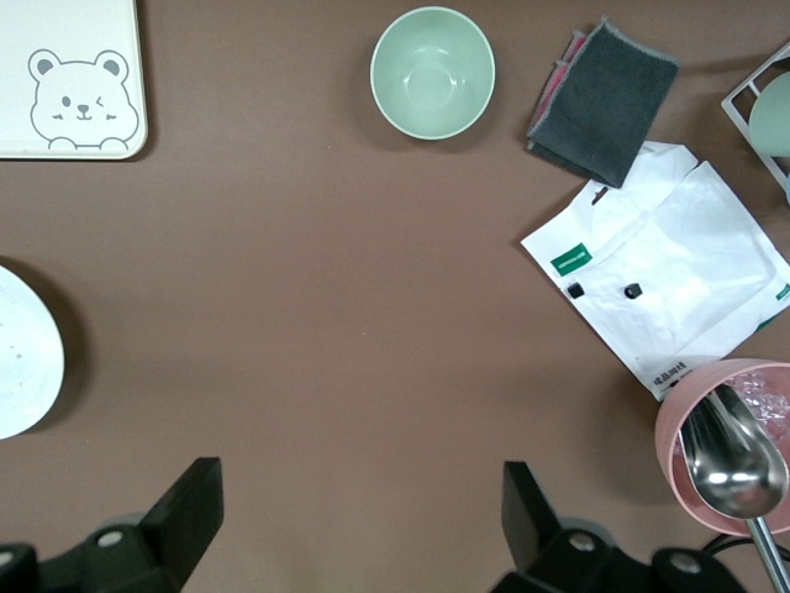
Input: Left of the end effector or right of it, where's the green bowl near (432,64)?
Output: right
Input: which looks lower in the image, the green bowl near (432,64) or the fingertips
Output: the fingertips
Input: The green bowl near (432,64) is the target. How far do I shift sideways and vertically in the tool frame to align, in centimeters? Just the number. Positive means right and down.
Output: (5.0, -26.1)
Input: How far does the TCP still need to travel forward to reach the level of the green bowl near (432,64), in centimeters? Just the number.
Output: 35.9
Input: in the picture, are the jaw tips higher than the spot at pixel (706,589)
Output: yes
